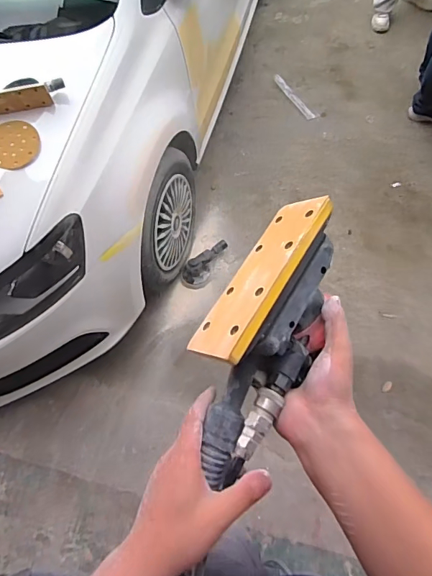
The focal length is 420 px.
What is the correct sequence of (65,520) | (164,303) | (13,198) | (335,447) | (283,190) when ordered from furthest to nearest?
(283,190), (164,303), (65,520), (13,198), (335,447)

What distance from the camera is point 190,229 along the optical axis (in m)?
1.969

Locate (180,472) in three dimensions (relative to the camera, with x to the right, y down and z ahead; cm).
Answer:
(-3.0, 15.3, 37.3)

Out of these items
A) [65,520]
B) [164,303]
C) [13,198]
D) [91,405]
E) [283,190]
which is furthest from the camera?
[283,190]

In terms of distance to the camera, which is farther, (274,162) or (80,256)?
(274,162)

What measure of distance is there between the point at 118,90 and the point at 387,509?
1290mm

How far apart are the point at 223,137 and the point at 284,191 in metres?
0.498

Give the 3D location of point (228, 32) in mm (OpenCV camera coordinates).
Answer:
(62, -1281, 2003)

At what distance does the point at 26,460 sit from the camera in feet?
5.177

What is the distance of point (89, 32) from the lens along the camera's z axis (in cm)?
134.6

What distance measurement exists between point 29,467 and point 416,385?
1.424 m

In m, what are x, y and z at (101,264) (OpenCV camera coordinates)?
(-0.357, -0.078, 1.331)

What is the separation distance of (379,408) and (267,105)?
70.99 inches

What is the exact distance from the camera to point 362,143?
7.348 feet

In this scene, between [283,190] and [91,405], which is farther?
[283,190]

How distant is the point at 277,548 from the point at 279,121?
206.4 centimetres

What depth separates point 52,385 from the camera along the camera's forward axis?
5.619 ft

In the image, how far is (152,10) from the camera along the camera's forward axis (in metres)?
1.387

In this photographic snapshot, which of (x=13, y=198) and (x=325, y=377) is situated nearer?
(x=325, y=377)

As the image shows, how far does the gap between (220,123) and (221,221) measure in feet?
2.142

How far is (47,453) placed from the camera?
1582 mm

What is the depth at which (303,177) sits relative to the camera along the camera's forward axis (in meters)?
2.224

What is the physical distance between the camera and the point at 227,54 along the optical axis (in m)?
2.057
